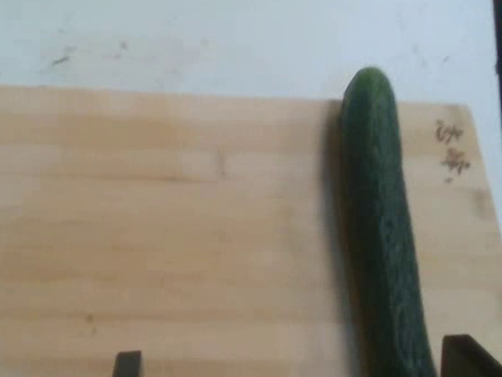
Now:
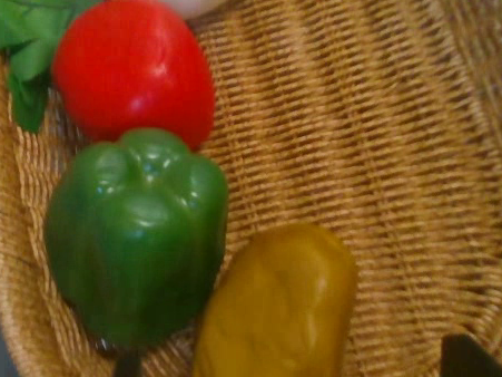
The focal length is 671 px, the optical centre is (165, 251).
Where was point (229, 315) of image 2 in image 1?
out of view
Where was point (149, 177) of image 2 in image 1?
out of view
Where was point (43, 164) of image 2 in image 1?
out of view
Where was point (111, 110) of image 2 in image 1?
out of view
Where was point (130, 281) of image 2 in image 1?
out of view
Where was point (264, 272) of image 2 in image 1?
out of view
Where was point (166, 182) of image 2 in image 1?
out of view
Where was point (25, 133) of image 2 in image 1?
out of view
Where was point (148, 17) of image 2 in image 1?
out of view
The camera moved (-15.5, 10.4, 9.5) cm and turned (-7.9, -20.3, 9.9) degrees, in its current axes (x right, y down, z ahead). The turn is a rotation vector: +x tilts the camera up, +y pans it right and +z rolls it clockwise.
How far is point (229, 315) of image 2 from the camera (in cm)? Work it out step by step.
In image 1: out of view, so can't triangulate
Estimated depth ≈ 26.5 cm
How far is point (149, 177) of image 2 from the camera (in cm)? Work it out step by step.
In image 1: out of view, so can't triangulate
Estimated depth ≈ 25.5 cm
